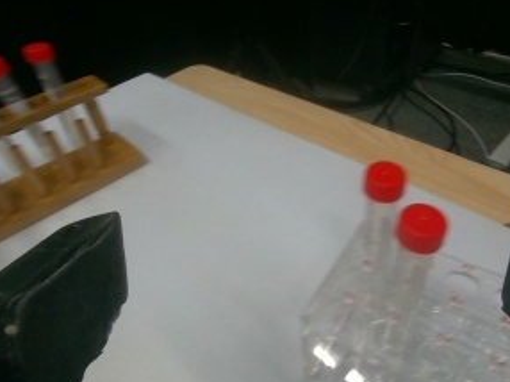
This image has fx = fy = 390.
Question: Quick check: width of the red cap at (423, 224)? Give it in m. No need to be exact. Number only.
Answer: 0.02

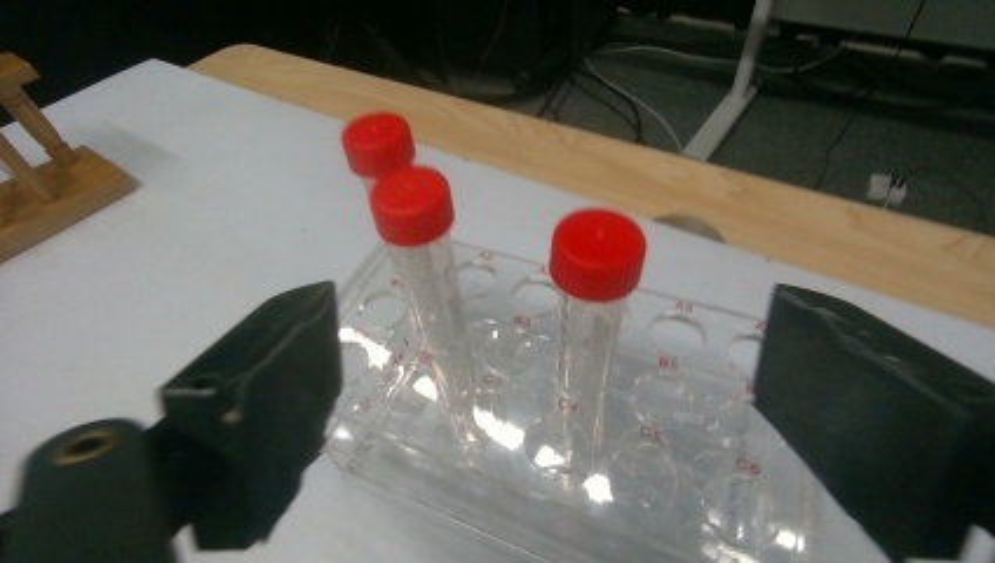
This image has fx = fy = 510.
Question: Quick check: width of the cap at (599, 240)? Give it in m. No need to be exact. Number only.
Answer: 0.02

